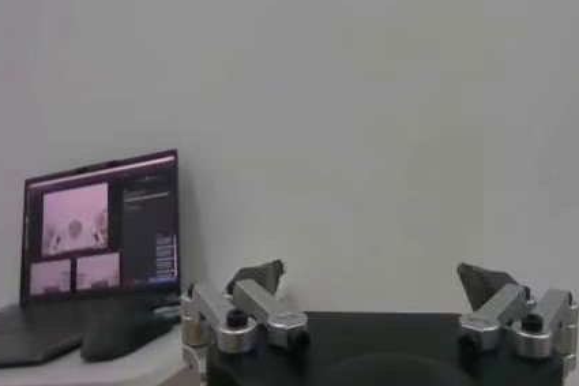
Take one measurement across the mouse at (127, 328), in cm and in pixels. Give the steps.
True size ≈ 4.7 cm
Opposite edges: (122, 313), (134, 350)
Size in pixels = √((134 − 122)² + (350 − 313)²) = 39 px
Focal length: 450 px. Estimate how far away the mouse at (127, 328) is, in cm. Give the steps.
Depth = focal length × true size / size in pixels = 450 × 4.7 / 39 = 54.2 cm
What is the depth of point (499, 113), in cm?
68.2
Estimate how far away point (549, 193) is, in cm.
65.8
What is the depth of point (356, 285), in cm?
73.3
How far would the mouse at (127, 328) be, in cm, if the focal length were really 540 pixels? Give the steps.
Depth = focal length × true size / size in pixels = 540 × 4.7 / 39 = 65.1 cm
